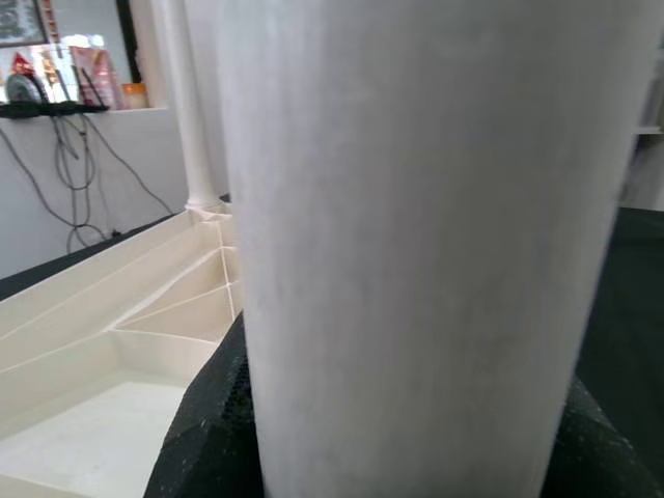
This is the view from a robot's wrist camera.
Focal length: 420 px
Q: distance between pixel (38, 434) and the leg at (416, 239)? 28.5 cm
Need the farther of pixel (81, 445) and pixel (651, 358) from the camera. pixel (651, 358)
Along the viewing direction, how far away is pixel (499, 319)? 5.0 cm
